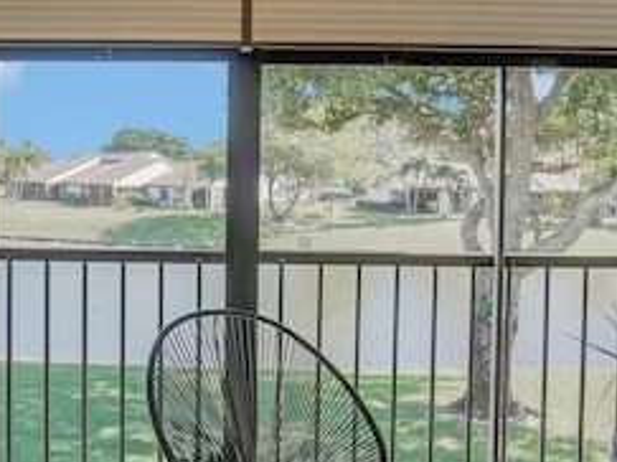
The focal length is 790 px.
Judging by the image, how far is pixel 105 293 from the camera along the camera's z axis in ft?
10.1

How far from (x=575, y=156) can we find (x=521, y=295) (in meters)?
0.56

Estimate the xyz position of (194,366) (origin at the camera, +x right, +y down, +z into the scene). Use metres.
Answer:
(-0.38, 0.43, 2.69)

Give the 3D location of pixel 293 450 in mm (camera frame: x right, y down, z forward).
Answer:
(-58, 697, 2721)

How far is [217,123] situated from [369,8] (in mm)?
693

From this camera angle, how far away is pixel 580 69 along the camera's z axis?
2957mm

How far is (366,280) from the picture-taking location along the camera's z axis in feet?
10.2

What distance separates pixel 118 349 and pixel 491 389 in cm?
142

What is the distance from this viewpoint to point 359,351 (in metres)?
3.16

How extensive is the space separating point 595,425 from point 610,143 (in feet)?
3.61

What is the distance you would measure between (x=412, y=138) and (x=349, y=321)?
2.43 feet

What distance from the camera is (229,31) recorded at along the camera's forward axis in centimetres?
267

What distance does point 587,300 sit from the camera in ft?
10.4

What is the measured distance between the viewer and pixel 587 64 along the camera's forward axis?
294cm

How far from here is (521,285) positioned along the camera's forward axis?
3.09 metres

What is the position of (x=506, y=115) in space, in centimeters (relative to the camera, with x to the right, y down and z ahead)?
(73, -44, 298)

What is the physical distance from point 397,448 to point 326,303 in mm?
628

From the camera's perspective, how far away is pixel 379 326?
315 cm
